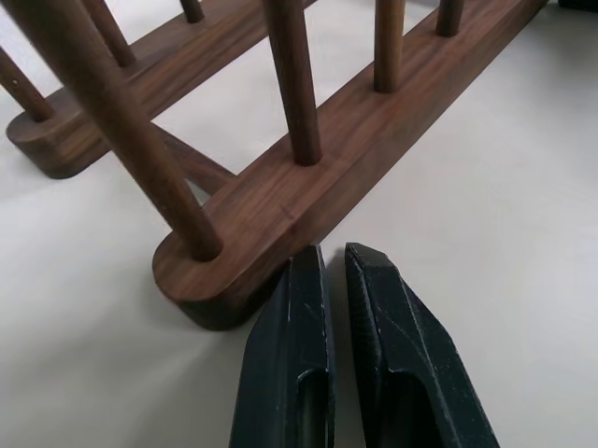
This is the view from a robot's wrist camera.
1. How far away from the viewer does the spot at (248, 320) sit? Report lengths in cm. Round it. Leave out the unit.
10
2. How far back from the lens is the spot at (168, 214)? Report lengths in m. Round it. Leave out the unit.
0.08
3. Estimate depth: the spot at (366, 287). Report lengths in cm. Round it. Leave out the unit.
8
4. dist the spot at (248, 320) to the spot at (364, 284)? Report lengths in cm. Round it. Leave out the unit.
4
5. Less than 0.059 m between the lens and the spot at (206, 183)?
no
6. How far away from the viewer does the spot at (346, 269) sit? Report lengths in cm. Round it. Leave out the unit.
10
